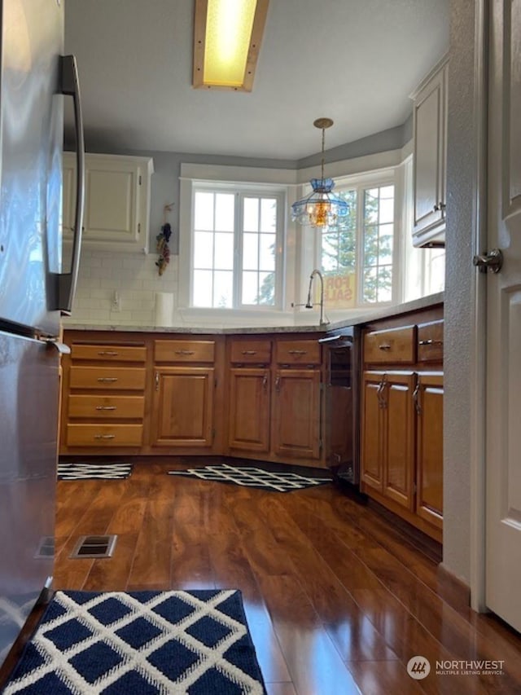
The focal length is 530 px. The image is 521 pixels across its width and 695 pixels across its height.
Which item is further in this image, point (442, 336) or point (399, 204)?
point (399, 204)

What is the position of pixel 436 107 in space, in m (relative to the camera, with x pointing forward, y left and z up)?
(2.56, -0.85, 1.16)

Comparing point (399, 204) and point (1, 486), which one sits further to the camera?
point (399, 204)

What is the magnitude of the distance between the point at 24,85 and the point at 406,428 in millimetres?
1669

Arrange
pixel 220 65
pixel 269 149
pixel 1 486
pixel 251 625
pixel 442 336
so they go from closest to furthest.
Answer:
pixel 1 486 < pixel 251 625 < pixel 442 336 < pixel 220 65 < pixel 269 149

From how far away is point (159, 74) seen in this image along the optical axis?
11.2 ft

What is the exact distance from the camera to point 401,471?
6.81 ft

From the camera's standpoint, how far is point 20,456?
1.08 m

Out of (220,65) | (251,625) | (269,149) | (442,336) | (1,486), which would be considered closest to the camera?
(1,486)

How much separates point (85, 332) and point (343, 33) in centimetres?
241

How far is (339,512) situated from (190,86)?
284 cm

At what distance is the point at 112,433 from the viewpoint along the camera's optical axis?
3549 mm

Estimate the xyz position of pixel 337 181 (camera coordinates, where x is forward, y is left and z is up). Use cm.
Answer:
(438, -63, 137)

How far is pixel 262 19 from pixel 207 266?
216 centimetres

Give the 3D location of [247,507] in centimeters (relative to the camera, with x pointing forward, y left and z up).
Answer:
(246, 6, -74)

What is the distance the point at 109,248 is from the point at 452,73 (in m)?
3.10

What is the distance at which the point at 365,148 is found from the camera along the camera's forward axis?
13.8 feet

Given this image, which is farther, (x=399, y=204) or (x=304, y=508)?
(x=399, y=204)

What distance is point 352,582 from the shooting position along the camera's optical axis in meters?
1.58

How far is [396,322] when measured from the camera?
225 centimetres

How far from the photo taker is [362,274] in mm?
4277

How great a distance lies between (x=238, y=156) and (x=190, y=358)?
1960 millimetres

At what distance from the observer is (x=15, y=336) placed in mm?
1039
